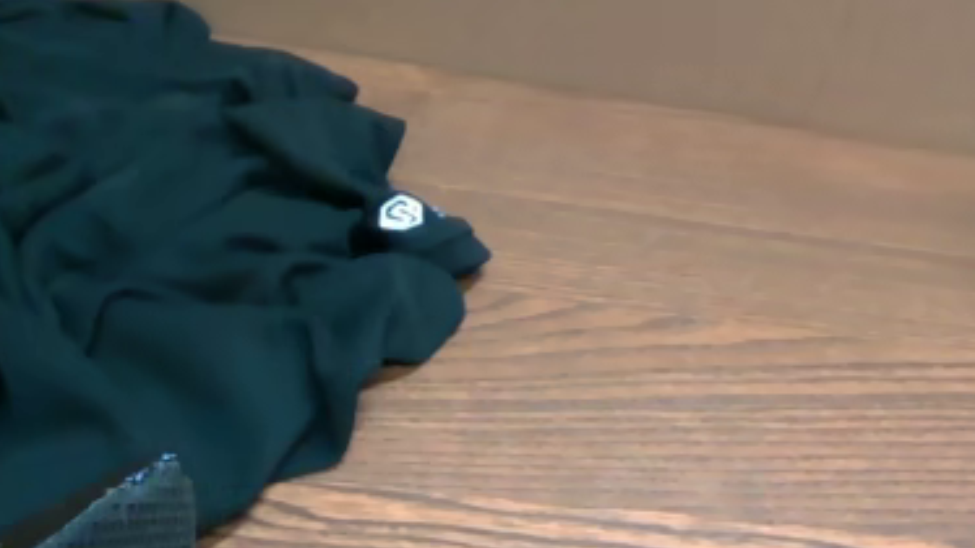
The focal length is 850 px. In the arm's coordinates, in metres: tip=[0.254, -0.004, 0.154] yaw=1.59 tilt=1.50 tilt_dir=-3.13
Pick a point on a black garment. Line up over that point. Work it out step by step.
Black garment: pixel (108, 267)
Spot straight below the gripper: below the image
Error right in the image ~ -0.161 m
Error up in the image ~ 0.196 m
Image right, in the arm's axes = (cos(yaw), sin(yaw)) = (cos(1.59), sin(1.59)) = (-0.019, 1.000)
Image up, in the arm's axes = (-sin(yaw), cos(yaw)) = (-1.000, -0.019)
Move = error right * image right + error up * image up = -0.161 * (-0.019, 1.000) + 0.196 * (-1.000, -0.019) = (-0.193, -0.165) m
Goal = tip + move = (0.254, -0.004) + (-0.193, -0.165) = (0.061, -0.169) m
Distance to move = sqrt((-0.193)**2 + (-0.165)**2) = 0.254 m
Lined up already (within 0.02 m)? 0.254 >= 0.02, so no
